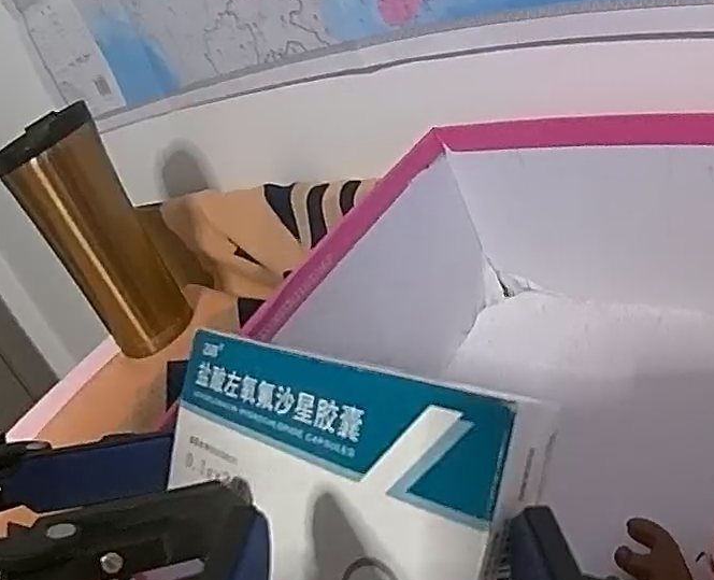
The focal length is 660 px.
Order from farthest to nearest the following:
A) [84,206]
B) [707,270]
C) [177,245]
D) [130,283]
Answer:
1. [177,245]
2. [130,283]
3. [84,206]
4. [707,270]

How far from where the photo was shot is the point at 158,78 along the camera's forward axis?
0.538 metres

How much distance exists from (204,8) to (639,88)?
12.24 inches

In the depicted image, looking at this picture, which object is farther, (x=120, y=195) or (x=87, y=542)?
(x=120, y=195)

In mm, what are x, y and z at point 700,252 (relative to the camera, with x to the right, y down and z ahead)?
(151, -20, 266)

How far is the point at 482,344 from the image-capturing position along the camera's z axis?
0.334 m

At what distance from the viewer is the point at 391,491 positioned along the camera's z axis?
0.128 meters

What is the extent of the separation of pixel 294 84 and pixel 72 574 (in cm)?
37.7

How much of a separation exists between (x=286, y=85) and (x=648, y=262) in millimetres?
276

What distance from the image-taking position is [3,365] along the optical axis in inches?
52.81

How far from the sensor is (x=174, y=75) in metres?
0.522

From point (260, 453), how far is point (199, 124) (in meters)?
0.441

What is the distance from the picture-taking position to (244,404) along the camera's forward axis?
0.167 meters

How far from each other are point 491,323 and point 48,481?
236 millimetres

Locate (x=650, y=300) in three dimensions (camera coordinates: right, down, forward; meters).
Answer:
(0.142, 0.003, 0.302)

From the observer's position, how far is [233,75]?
475 mm

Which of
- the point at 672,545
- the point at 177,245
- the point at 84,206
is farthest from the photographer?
the point at 177,245

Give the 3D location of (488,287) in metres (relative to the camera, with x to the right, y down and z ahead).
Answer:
(0.071, -0.002, 0.354)

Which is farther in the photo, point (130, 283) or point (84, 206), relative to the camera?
point (130, 283)

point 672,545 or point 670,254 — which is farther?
point 670,254

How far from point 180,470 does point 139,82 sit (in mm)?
472

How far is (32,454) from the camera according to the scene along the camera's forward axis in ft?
0.583

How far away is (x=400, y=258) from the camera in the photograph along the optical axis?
301 mm
